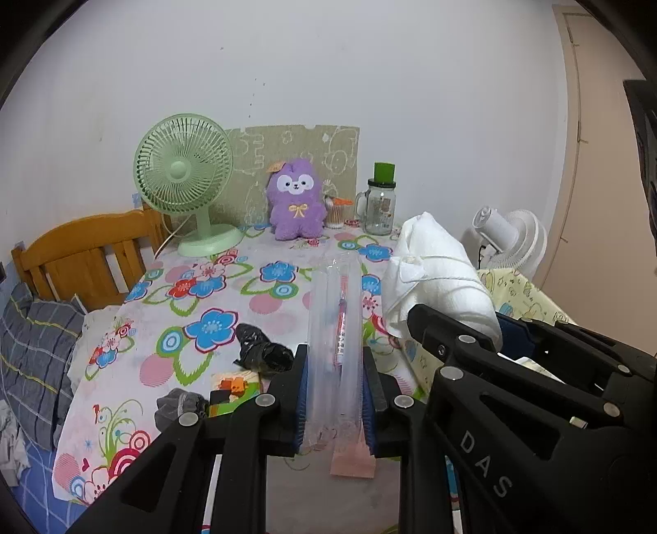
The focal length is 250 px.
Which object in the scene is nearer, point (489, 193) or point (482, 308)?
point (482, 308)

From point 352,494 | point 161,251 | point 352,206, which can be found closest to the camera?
point 352,494

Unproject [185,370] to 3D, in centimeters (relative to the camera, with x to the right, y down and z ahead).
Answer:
(-18.2, 10.4, 26.7)

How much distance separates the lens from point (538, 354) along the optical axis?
89mm

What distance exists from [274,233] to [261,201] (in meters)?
0.119

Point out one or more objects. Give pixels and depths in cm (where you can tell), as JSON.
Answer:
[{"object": "grey cloth", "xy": [181, 407]}, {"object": "cotton-swab tub", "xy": [335, 216], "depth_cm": 65.3}, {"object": "green lid", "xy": [384, 172], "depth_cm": 55.9}, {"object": "purple plush toy", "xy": [294, 201], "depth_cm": 57.0}, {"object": "clear plastic pouch", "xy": [336, 329]}, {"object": "green desk fan", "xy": [185, 181], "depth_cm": 39.3}]

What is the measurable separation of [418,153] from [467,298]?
2.419 ft

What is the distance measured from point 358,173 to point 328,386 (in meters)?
0.694

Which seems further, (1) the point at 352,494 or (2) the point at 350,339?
(1) the point at 352,494

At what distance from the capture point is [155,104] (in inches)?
16.69

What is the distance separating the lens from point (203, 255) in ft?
1.718

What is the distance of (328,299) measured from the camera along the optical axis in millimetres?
126

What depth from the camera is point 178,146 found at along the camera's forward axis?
0.352 meters

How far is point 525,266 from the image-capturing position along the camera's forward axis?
2.037ft

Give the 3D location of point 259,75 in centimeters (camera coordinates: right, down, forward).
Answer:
(-18.8, -55.2, 46.7)

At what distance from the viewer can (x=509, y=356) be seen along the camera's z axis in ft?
0.333

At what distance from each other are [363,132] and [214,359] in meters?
0.664

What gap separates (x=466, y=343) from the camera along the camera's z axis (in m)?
0.078
